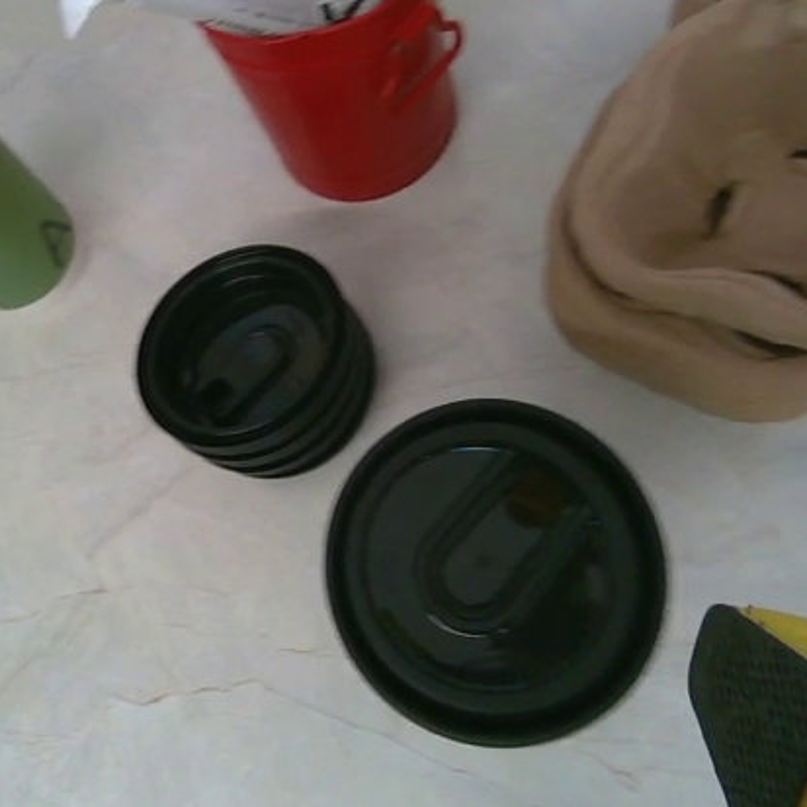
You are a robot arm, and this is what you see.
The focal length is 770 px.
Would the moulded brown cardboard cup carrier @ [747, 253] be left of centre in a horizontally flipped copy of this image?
Yes
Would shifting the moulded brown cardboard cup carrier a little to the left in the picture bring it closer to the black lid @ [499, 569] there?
Yes
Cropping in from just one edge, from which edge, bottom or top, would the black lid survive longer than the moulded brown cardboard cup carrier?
Top
